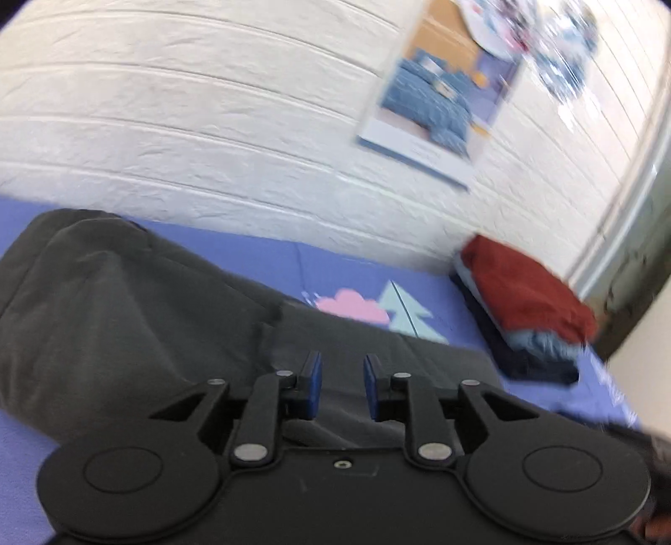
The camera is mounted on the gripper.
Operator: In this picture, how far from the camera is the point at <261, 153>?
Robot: Depth: 0.359 meters.
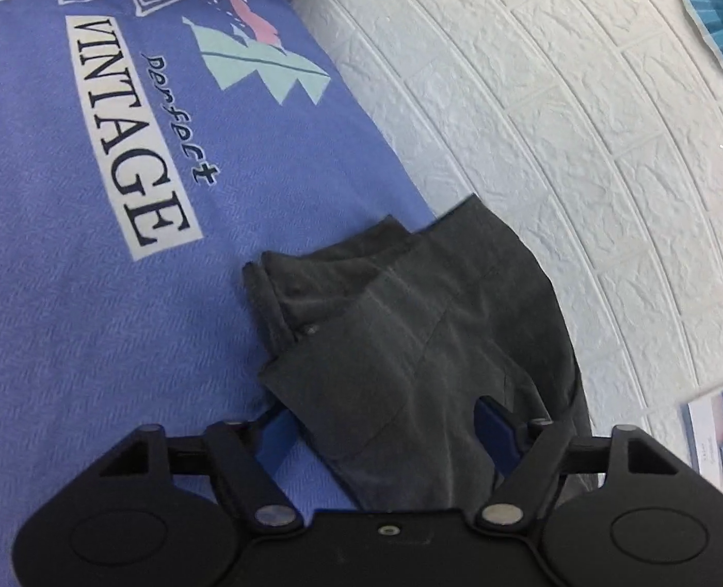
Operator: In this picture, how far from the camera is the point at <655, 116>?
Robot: Depth: 0.265 meters.
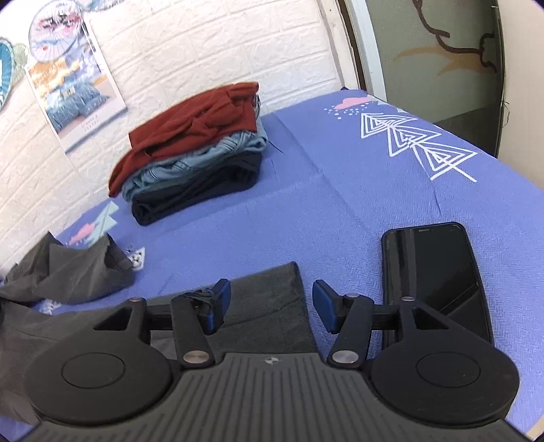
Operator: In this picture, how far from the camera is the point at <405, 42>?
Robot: Depth: 0.463 meters.
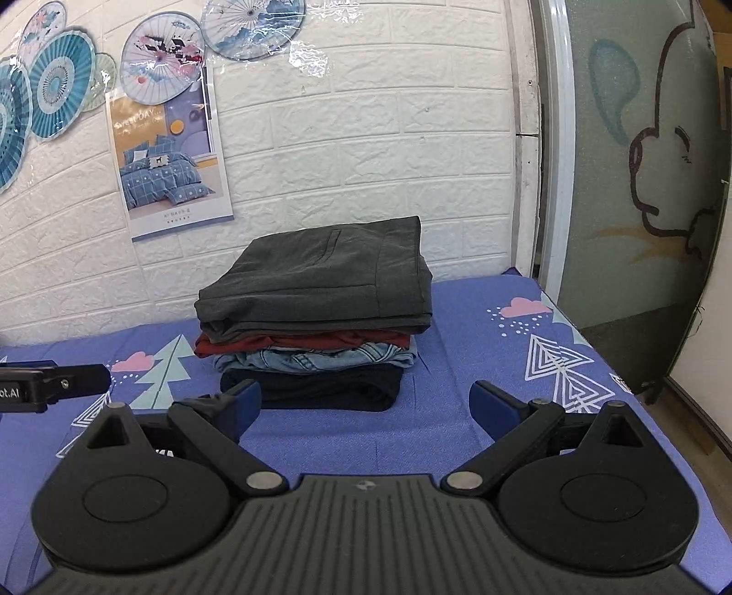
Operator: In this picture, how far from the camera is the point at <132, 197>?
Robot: Depth: 0.455 meters.
